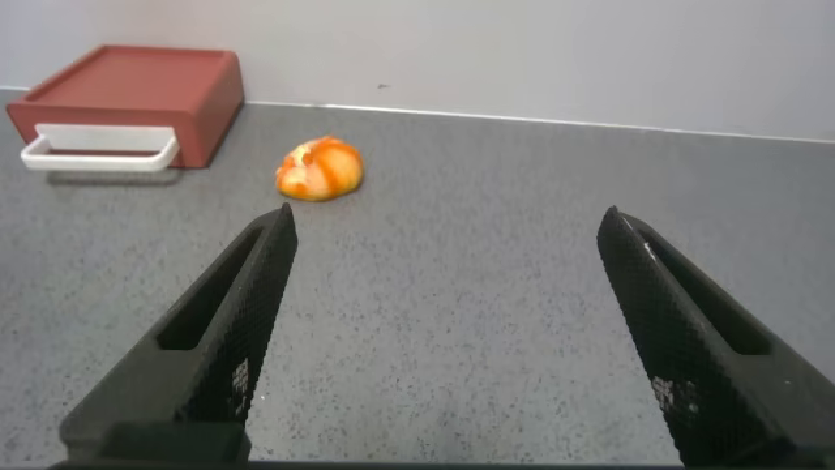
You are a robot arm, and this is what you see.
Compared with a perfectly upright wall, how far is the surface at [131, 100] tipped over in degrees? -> 85
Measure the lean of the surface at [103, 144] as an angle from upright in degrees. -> 0
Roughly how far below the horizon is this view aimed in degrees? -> 40
